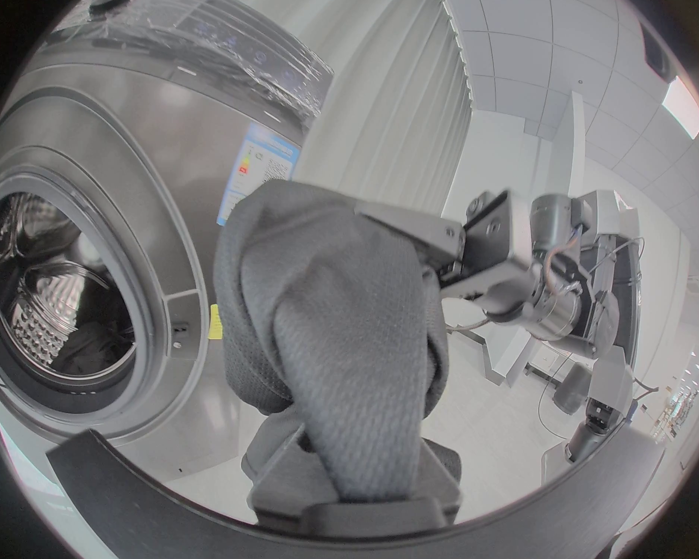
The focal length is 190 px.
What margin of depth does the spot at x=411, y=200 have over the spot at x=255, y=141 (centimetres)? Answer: Just about 126 centimetres.
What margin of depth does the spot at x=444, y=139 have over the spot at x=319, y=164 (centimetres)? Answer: Just about 69 centimetres.
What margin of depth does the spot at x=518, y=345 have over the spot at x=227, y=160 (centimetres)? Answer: Just about 106 centimetres.
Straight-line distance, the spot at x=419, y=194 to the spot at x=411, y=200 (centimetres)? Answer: That's roughly 14 centimetres.
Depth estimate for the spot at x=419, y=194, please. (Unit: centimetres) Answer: Approximately 148 centimetres.
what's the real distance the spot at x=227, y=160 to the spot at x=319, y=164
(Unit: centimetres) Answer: That's roughly 70 centimetres.
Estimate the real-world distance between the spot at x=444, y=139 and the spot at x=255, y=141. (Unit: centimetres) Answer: My estimate is 198 centimetres.
